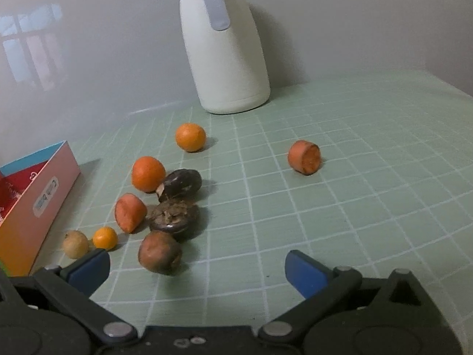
The colourful cardboard box at <20, 200> is where the small brown round fruit at <159, 251> has to end up. Which way does it move, left or right? Left
Relative to the tiny orange fruit at <189, 136>, is the colourful cardboard box at <20, 200> on the left or the right in the image? Left
Is the small brown round fruit at <159, 251> narrow enough to fit between the fingers when they open to 2 inches? True or false? True
Is the tiny orange fruit at <189, 136> narrow enough to fit between the fingers when they open to 3 inches? True or false? True
With respect to the tiny orange fruit at <189, 136>, where is the small brown round fruit at <159, 251> in depth from the camera: closer or farther? Closer
In the image, to move the tiny orange fruit at <189, 136> to the small brown round fruit at <159, 251>, is the direction down or up? Down
Answer up or down. In the frame, which way is the colourful cardboard box at <20, 200> from the tiny orange fruit at <189, 136>? Down
